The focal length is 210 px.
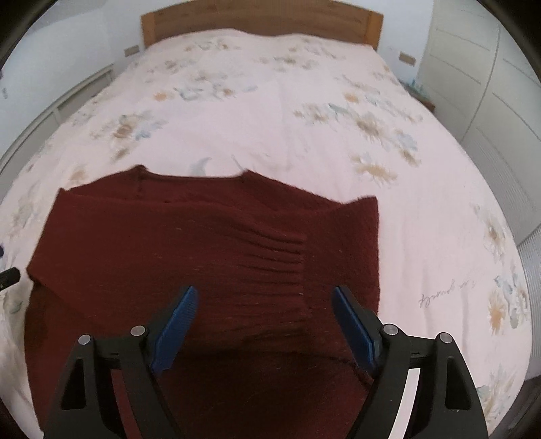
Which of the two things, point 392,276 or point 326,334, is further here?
point 392,276

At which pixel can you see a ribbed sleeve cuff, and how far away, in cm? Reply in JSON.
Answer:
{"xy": [280, 253], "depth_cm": 20.2}

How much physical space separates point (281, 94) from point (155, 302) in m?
0.513

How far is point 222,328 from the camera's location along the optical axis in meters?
0.160

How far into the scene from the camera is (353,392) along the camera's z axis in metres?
0.135

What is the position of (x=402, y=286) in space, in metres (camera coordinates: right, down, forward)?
(0.155, 0.063, 0.196)

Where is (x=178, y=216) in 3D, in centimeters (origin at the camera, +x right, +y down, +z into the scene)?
(-9.8, -1.5, 21.7)

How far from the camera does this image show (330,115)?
385 millimetres

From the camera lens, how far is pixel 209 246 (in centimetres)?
20.5

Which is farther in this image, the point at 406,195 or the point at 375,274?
the point at 406,195

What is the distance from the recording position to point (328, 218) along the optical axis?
0.213 meters

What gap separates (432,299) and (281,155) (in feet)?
0.955

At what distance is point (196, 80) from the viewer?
528 mm

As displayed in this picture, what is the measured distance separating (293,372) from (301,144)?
31.5cm

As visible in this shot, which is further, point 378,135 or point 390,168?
point 378,135

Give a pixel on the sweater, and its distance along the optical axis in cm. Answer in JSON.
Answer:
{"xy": [168, 243], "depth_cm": 20.6}

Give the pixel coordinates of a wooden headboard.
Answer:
(260, 20)

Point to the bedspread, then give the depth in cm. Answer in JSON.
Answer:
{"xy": [270, 118], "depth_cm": 36.5}

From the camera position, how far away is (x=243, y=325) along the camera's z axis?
0.535 feet

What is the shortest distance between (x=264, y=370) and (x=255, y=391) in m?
0.021

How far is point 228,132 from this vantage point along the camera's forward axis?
33.4 centimetres
